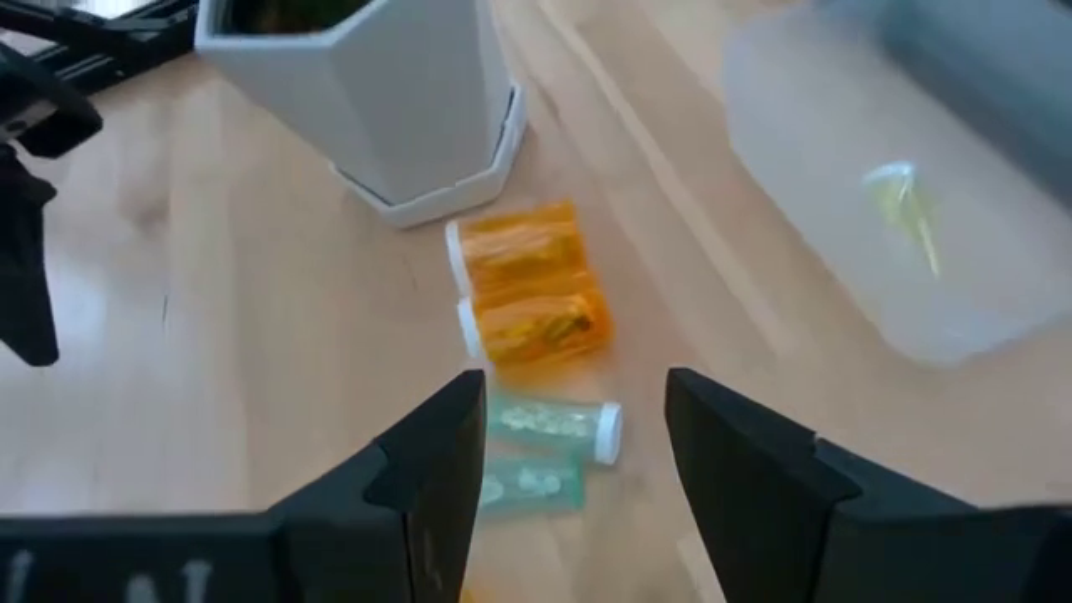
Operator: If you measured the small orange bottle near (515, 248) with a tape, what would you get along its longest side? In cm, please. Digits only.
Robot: 6.7
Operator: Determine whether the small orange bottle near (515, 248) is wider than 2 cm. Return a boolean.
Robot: True
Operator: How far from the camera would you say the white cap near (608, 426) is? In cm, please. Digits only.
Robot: 23.8
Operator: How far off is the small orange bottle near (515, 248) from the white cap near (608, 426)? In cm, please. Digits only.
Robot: 9.6
